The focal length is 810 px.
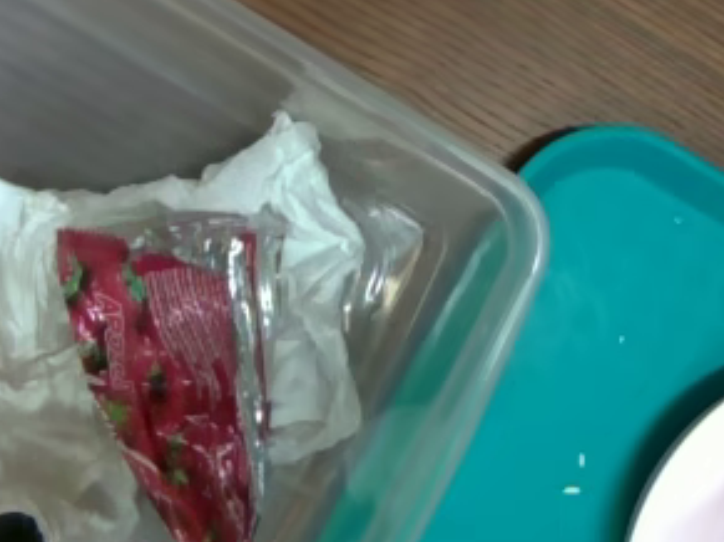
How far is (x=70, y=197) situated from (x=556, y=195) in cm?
17.3

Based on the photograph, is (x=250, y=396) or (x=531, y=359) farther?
(x=531, y=359)

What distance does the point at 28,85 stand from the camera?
11.51 inches

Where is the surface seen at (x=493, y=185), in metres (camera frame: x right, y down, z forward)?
(0.034, -0.022, 0.204)

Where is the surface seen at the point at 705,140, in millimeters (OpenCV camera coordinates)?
(141, -53, 318)

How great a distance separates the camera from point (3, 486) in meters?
0.267

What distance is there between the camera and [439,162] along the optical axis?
0.207 m

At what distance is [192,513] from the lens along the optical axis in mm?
260

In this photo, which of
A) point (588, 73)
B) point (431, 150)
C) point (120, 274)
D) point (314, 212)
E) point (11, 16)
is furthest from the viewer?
point (588, 73)

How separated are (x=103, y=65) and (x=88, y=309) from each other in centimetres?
9.2

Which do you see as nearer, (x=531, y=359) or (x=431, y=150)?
(x=431, y=150)

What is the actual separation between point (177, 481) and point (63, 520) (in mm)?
46

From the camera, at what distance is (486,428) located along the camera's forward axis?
0.311 meters

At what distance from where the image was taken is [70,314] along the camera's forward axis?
26.0 centimetres

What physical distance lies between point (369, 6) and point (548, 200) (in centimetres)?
10.0

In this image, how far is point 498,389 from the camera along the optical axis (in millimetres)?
310

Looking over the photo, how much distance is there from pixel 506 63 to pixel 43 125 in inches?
6.71

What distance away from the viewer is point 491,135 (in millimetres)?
311

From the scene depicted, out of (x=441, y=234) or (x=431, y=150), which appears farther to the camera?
(x=441, y=234)

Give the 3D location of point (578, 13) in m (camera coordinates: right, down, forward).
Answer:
(0.086, -0.102, 0.312)

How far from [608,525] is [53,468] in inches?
8.19

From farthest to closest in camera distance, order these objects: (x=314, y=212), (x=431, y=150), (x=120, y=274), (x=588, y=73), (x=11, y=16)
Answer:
1. (x=588, y=73)
2. (x=11, y=16)
3. (x=314, y=212)
4. (x=120, y=274)
5. (x=431, y=150)

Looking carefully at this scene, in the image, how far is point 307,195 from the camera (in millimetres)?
265
